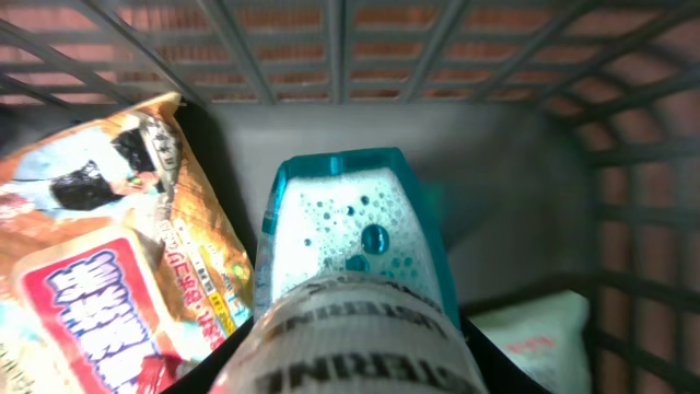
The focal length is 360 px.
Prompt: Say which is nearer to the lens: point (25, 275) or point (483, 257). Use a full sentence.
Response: Comparing how far point (25, 275) and point (483, 257) are from the camera, the nearer is point (25, 275).

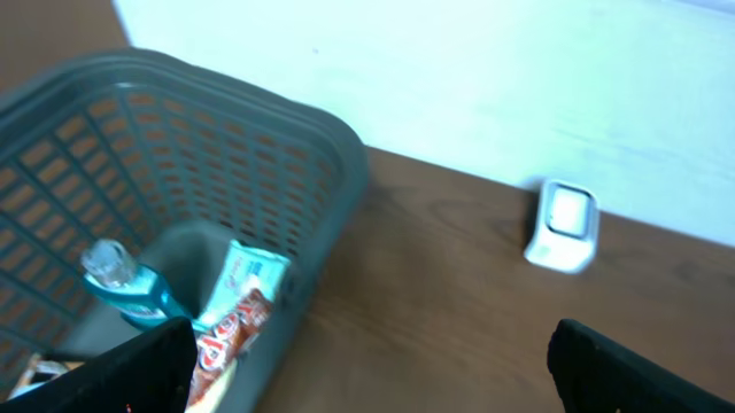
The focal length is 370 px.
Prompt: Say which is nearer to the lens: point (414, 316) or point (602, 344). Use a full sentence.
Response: Comparing how far point (414, 316) and point (602, 344) are from the camera, the nearer is point (602, 344).

